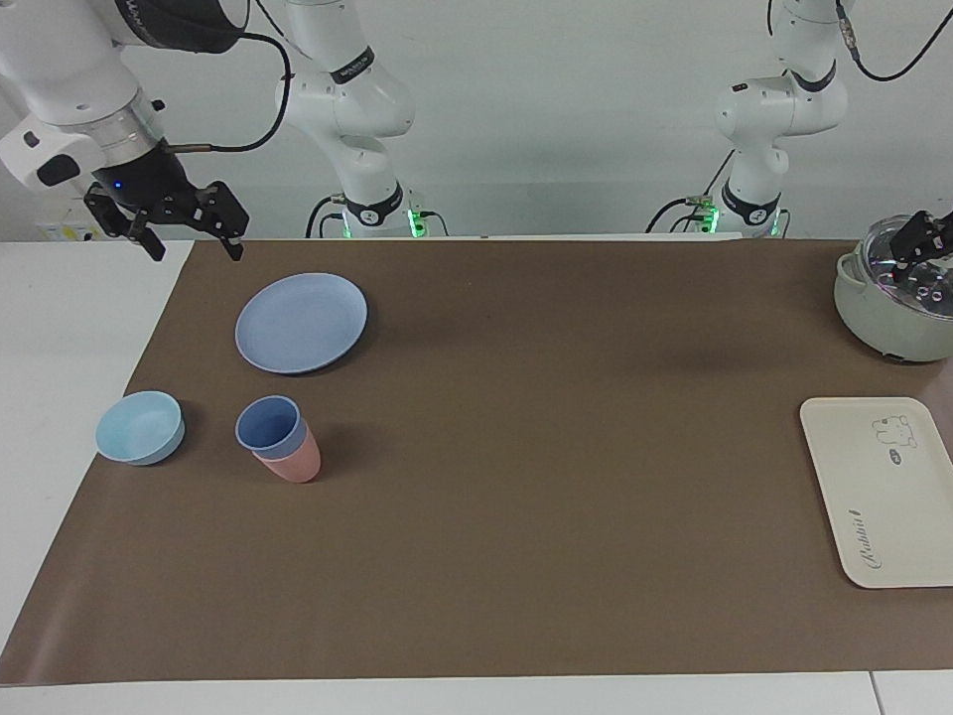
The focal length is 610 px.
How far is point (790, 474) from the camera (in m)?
0.95
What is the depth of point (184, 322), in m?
1.10
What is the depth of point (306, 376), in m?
1.04
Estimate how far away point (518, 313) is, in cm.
113.4
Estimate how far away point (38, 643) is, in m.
0.79
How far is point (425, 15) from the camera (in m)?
1.48
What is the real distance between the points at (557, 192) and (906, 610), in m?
1.49
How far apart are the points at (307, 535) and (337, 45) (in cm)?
78.4
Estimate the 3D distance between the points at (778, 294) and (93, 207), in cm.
104.4
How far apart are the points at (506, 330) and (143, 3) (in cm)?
68.7
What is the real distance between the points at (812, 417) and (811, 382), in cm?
7.5
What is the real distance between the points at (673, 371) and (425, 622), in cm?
55.5
